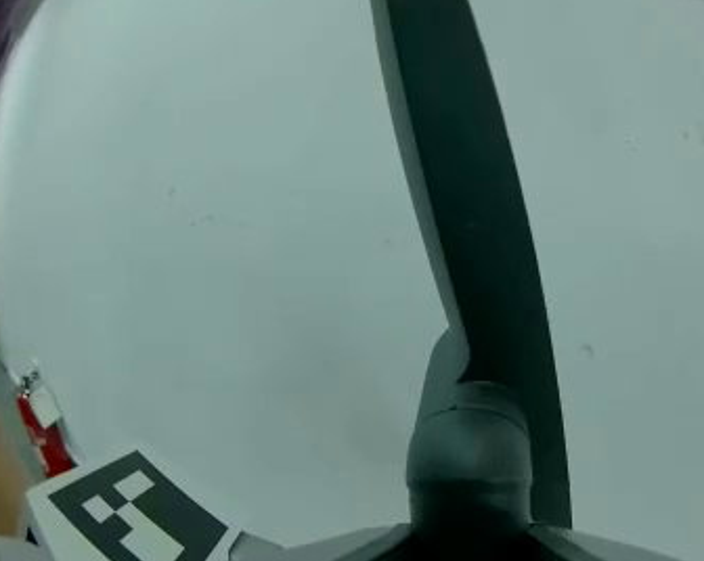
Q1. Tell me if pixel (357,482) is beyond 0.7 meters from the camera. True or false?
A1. False.

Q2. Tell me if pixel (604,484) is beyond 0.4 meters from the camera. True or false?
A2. False.

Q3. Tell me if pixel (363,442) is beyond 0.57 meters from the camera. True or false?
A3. False.

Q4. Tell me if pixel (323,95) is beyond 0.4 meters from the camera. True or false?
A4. False.

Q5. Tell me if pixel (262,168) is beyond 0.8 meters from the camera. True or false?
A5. False.

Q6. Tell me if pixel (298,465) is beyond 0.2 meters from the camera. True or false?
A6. True.

